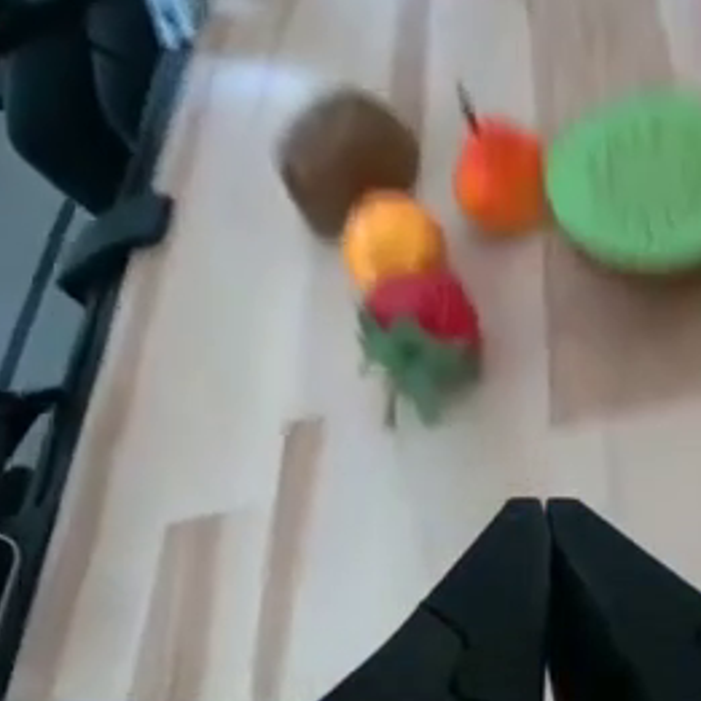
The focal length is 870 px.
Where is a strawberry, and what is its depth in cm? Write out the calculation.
Location: (417, 310)
Edge pixels: (410, 276), (435, 416)
Apparent size = sqrt((435 - 410)**2 + (416 - 276)**2) = 142 px
Physical size ~ 3.9 cm
Distance = focal length * physical size / apparent size = 870 * 3.9 / 142 = 23.9 cm
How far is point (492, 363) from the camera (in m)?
0.245
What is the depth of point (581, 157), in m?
0.214
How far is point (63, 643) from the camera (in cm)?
26.8
